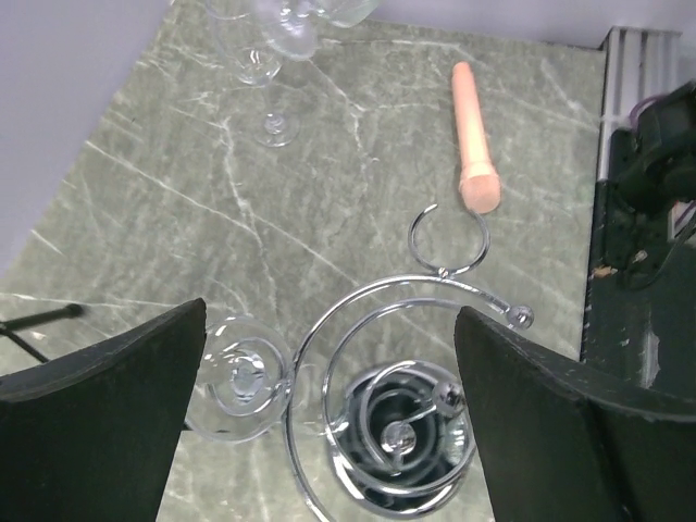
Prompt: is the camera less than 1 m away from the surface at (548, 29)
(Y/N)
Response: Y.

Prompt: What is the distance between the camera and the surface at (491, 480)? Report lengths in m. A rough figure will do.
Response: Approx. 0.11 m.

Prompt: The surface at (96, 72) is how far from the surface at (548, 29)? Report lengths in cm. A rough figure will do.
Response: Approx. 69 cm.

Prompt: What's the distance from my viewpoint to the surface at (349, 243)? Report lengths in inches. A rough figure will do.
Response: Approx. 21 in.

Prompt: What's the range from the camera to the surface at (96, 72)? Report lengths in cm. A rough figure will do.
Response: Approx. 62 cm.

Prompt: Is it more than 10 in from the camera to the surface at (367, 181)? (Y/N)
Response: Y.

